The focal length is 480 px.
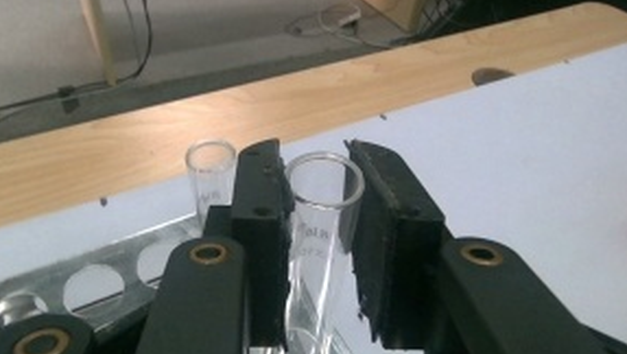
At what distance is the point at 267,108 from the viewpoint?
1.247 feet

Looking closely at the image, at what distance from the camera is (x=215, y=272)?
0.224 ft

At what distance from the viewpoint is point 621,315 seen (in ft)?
0.831

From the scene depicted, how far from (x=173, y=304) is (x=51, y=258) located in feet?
0.688

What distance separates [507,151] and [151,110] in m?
0.263

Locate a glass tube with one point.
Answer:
(317, 241)

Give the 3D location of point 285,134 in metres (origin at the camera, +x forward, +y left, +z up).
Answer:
(0.360, 0.022, 0.032)

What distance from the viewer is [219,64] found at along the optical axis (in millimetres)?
1633

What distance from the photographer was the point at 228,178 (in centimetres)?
13.1

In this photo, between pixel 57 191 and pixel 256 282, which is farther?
pixel 57 191

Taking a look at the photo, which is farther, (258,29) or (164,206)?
(258,29)

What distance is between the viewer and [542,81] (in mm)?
409

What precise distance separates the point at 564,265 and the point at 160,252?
0.727ft

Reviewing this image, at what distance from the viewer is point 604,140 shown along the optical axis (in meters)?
0.358

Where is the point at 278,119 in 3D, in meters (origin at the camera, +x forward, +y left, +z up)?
(0.372, 0.028, 0.045)

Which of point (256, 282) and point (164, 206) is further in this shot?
point (164, 206)

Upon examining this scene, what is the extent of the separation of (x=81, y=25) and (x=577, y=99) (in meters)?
1.860

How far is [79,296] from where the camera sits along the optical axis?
0.142 meters
